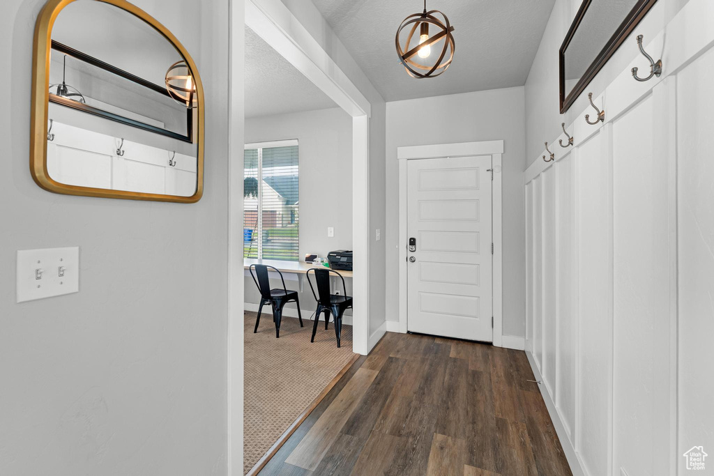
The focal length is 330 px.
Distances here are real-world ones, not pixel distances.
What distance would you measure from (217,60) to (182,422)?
1375mm

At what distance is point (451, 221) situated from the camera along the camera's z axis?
3439 millimetres

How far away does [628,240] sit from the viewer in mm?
1067

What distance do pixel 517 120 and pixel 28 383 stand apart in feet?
12.1

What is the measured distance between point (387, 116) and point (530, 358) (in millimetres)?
2782

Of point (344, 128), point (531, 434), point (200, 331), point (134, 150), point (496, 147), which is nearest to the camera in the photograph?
point (134, 150)

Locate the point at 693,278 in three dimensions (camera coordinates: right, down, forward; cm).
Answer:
(76, 9, 75)

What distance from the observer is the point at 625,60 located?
3.57 ft

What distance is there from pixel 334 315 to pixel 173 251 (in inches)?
93.7

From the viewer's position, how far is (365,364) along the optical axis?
2.87m

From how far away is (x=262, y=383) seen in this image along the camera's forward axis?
8.27 ft

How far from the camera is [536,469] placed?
5.36 ft

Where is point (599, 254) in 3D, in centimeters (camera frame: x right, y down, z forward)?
(96, 6, 131)

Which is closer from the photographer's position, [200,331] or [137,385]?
[137,385]

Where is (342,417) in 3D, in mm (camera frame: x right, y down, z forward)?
(-93, 1121, 2064)

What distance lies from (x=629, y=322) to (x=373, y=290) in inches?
92.3

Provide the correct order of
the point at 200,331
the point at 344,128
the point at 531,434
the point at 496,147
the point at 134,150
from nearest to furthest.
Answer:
the point at 134,150, the point at 200,331, the point at 531,434, the point at 496,147, the point at 344,128

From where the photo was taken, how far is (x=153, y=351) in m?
1.08

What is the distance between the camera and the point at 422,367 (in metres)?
2.79

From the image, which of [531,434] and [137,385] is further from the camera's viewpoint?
[531,434]

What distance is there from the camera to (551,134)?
207cm

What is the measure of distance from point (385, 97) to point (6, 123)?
3.25 m

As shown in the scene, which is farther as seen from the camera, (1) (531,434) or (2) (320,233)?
(2) (320,233)
